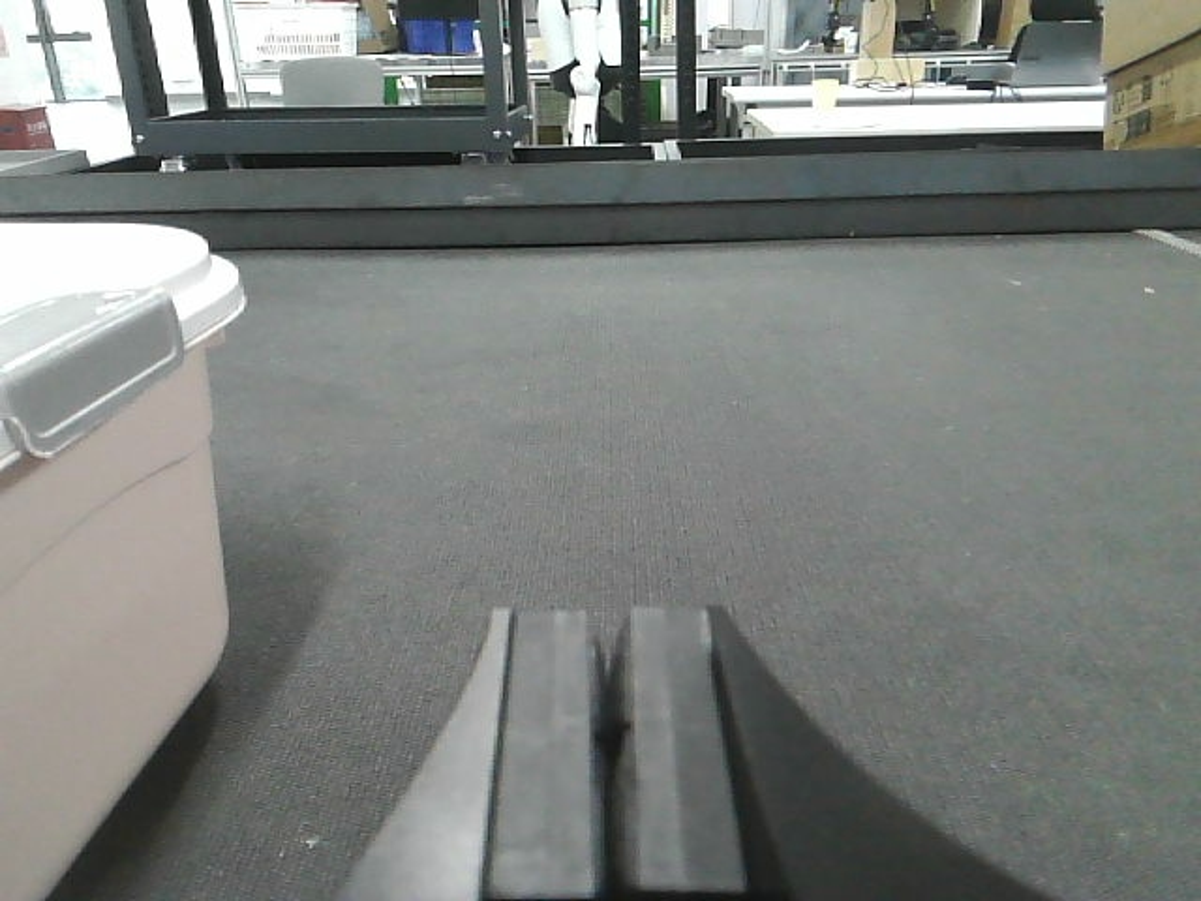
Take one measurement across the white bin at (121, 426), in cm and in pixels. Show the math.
Real size ≈ 18.0 cm
Endpoints: (121, 226), (121, 793)
Apparent size = 793 − 226 = 567 px
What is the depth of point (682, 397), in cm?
56.6
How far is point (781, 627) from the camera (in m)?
0.352
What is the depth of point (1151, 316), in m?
0.670
